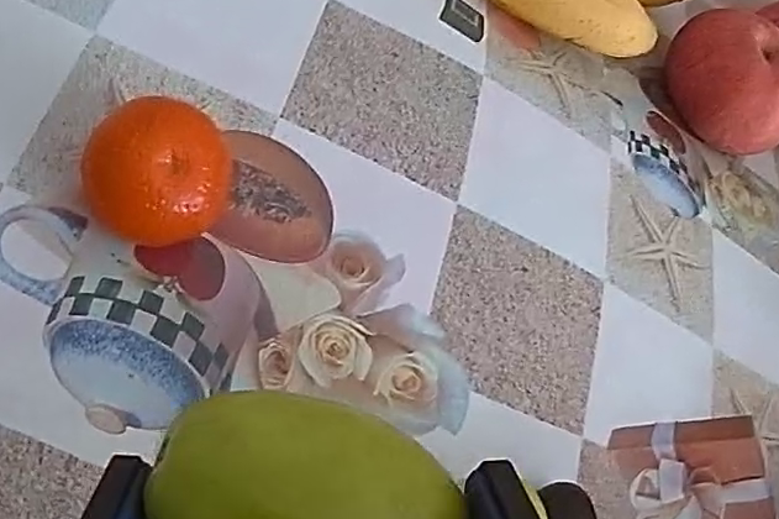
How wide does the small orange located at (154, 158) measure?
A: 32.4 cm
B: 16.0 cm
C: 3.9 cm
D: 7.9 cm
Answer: C
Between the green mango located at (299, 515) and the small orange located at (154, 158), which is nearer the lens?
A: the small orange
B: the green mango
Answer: B
